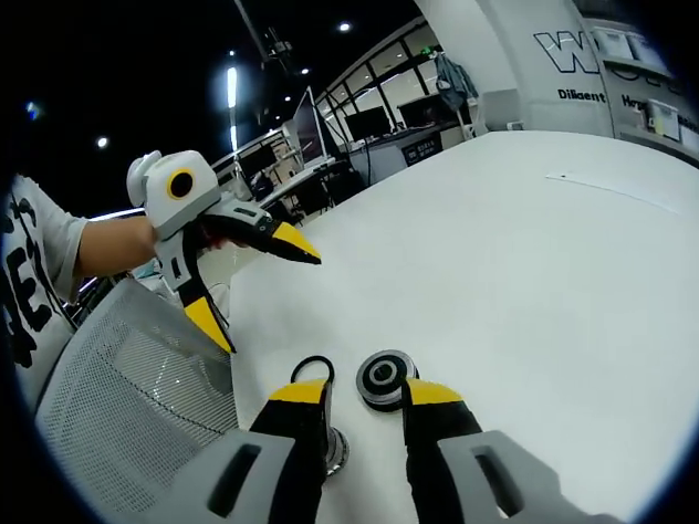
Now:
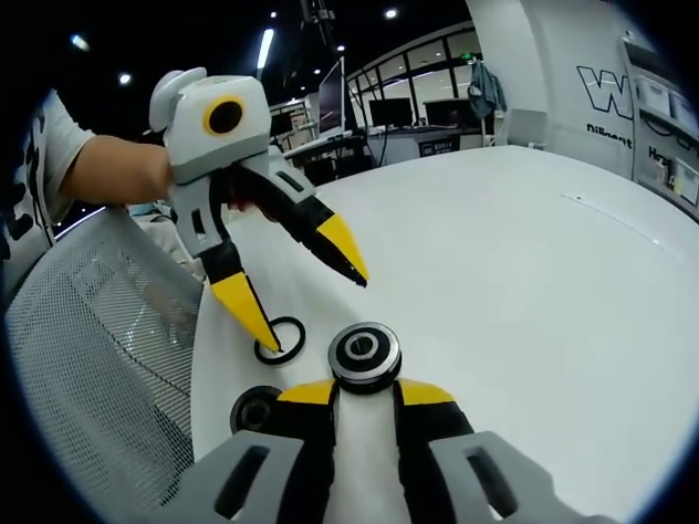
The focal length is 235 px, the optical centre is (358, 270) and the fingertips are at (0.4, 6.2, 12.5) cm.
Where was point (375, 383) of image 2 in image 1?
[398, 401]
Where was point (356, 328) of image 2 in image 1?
[377, 357]
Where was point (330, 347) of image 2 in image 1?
[356, 377]
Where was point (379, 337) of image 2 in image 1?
[397, 363]
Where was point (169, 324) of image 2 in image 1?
[206, 378]
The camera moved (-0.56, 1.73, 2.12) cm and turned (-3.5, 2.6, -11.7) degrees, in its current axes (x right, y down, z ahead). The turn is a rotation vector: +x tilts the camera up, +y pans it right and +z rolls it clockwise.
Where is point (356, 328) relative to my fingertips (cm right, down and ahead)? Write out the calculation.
Same point in image 1: (377, 357)
Lens distortion: too large to triangulate
Depth by eye ≈ 14.2 cm
Right of the camera = (x − centre x) × depth / focal length = (356 − 358) × 14.2 / 235 = -0.1 cm
Down from the camera = (y − centre y) × depth / focal length = (328 − 270) × 14.2 / 235 = 3.5 cm
Offset = (right, down, depth) − fingertips = (-0.1, 3.5, 14.2) − (0.4, 6.2, 12.5) = (-0.5, -2.7, 1.7) cm
Is that point where the fingertips would close? no
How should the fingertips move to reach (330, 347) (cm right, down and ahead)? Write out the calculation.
Same point in image 1: (356, 377)
Lens distortion: too large to triangulate
Depth by eye ≈ 13.5 cm
Right of the camera ≈ -1.7 cm
Down from the camera ≈ 4.6 cm
Offset = (right, down, depth) − fingertips = (-1.7, 4.6, 13.5) − (0.4, 6.2, 12.5) = (-2.1, -1.6, 1.0) cm
Is that point where the fingertips would close? maybe
